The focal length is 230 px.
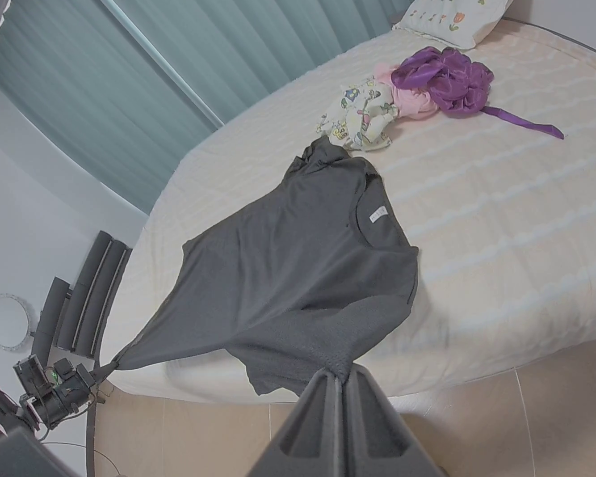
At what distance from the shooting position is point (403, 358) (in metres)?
0.245

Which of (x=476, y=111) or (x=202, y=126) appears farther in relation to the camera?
(x=202, y=126)

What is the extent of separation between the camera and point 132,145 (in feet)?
6.083

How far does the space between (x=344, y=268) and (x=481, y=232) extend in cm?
19.7

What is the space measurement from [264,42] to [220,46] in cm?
29.8

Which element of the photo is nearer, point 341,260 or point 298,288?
point 341,260

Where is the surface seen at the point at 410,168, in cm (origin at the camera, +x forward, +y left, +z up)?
(38.3, -20.2, 13.1)

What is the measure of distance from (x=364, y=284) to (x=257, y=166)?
0.591 metres

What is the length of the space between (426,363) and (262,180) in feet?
1.955

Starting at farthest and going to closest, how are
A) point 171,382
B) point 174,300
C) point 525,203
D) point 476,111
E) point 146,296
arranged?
point 146,296 → point 174,300 → point 171,382 → point 476,111 → point 525,203

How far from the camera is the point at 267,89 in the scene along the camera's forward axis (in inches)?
60.82

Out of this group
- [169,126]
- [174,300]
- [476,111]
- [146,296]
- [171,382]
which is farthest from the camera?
[169,126]

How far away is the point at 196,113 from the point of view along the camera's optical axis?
66.07 inches

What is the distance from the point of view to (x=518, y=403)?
1.102 feet

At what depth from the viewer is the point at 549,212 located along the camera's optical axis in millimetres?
202

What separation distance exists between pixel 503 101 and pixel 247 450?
1304mm

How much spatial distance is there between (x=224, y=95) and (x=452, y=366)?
197.5 centimetres

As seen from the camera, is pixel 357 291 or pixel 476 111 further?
pixel 476 111

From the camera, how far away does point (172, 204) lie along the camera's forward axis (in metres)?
1.112

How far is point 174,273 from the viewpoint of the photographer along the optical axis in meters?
0.691

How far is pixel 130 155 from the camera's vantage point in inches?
76.32

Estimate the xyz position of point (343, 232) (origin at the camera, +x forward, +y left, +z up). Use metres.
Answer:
(0.390, -0.077, 0.011)

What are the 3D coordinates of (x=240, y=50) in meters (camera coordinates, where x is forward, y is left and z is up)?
(1.322, 0.432, 1.258)
